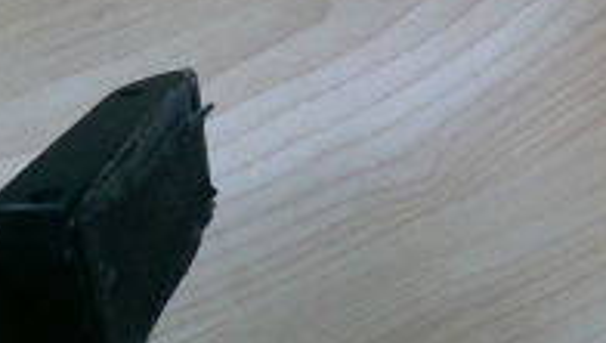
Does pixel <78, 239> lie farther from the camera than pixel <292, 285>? no
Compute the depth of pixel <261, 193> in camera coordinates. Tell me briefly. Around 18.6 cm.
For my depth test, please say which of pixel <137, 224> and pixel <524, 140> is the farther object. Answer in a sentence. Pixel <524, 140> is more distant.
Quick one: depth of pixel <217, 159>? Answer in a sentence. I'd estimate 19.1 cm.
